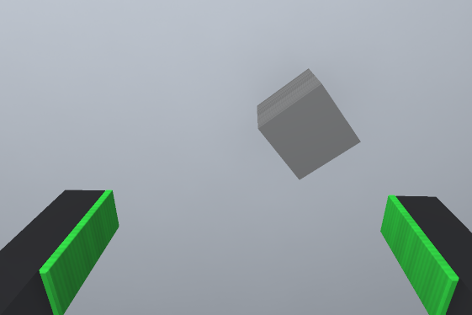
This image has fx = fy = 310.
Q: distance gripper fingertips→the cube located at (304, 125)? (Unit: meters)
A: Approximately 0.063 metres.
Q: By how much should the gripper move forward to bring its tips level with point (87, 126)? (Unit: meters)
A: Approximately 0.092 metres.
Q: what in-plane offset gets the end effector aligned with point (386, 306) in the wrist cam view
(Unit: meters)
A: 0.108 metres to the right; 0.160 metres down.
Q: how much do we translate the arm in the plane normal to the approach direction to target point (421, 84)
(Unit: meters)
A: 0.094 metres to the right; 0.019 metres up.
